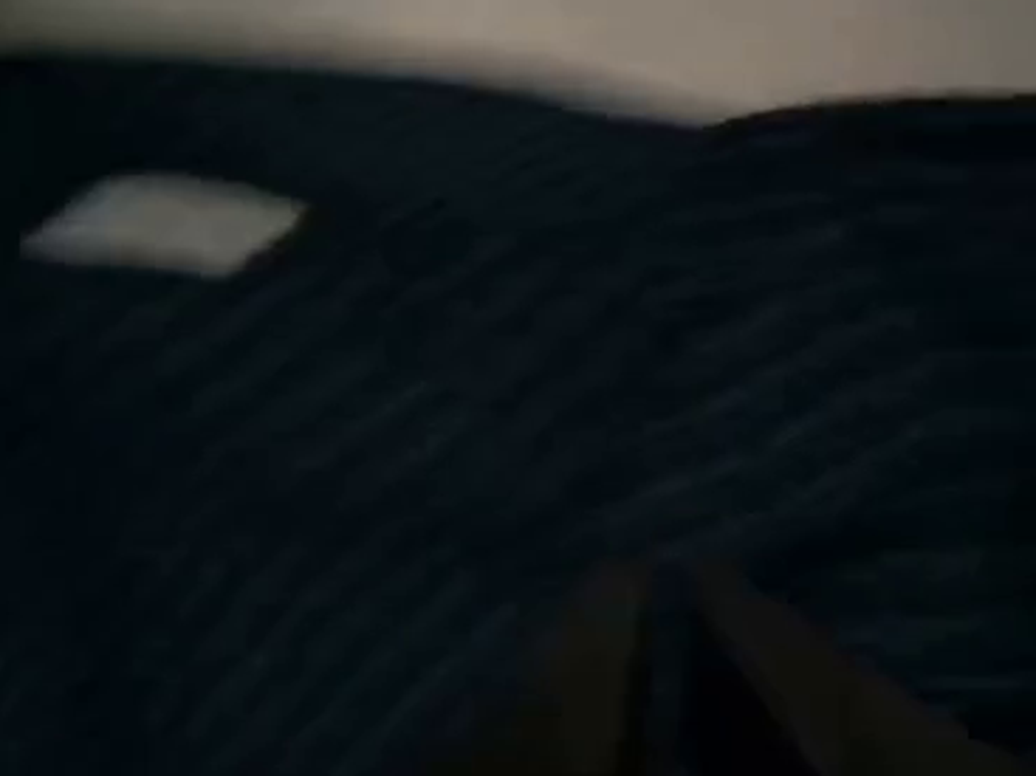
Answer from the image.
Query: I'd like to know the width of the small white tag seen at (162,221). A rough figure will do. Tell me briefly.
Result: Probably around 31 millimeters.
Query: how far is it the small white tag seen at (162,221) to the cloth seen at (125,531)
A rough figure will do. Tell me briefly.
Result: Roughly 105 millimeters in a straight line.
